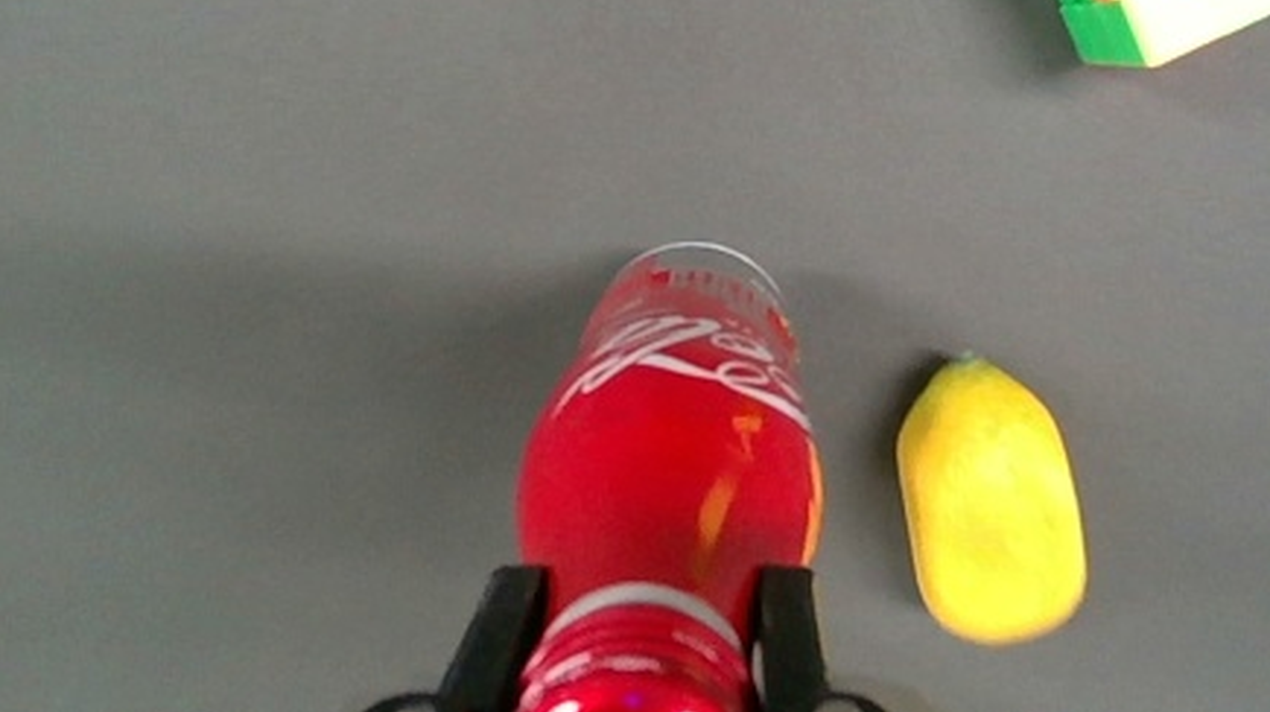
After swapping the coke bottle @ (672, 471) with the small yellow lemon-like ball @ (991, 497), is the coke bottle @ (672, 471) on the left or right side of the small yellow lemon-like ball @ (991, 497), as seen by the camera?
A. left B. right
B
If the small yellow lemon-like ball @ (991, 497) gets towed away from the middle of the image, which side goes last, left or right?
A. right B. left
B
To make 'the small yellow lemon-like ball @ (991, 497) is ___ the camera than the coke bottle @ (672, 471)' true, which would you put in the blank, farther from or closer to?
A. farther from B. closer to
A
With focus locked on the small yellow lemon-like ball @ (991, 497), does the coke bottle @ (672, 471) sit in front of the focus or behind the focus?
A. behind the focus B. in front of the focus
B
